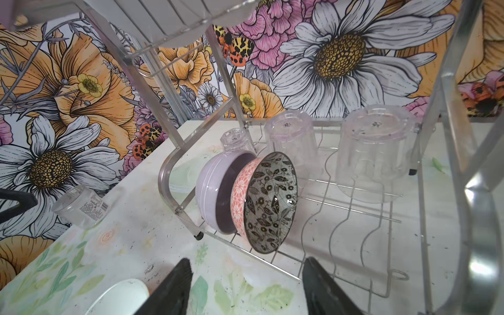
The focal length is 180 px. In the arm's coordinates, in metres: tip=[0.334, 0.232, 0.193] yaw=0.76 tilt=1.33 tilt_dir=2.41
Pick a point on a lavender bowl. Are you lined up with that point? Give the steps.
Lavender bowl: at (210, 188)
Going straight down, the gripper lands: below the image
Gap right in the image ≈ -0.055 m
Gap up in the image ≈ 0.105 m
Image right, in the arm's axes = (cos(yaw), sin(yaw)) = (cos(0.76), sin(0.76)) = (0.725, 0.689)
Image up, in the arm's axes = (-sin(yaw), cos(yaw)) = (-0.689, 0.725)
Move = gap right × image right + gap up × image up = -0.055 × (0.725, 0.689) + 0.105 × (-0.689, 0.725) = (-0.112, 0.038) m
Target = tip + move = (0.334, 0.232) + (-0.112, 0.038) = (0.222, 0.270) m
Distance to move = √((-0.112)² + 0.038²) = 0.118 m
Lined up (within 0.02 m)? 0.118 ≥ 0.02, so no
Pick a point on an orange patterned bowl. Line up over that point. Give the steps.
Orange patterned bowl: at (269, 201)
Going straight down, the gripper lands: below the image
Gap right in the image ≈ 0.001 m
Gap up in the image ≈ 0.134 m
Image right, in the arm's axes = (cos(yaw), sin(yaw)) = (cos(0.76), sin(0.76)) = (0.725, 0.689)
Image up, in the arm's axes = (-sin(yaw), cos(yaw)) = (-0.689, 0.725)
Move = gap right × image right + gap up × image up = 0.001 × (0.725, 0.689) + 0.134 × (-0.689, 0.725) = (-0.092, 0.098) m
Target = tip + move = (0.334, 0.232) + (-0.092, 0.098) = (0.242, 0.330) m
Distance to move = √((-0.092)² + 0.098²) = 0.134 m
Lined up to begin with (within 0.02 m)? 0.134 ≥ 0.02, so no
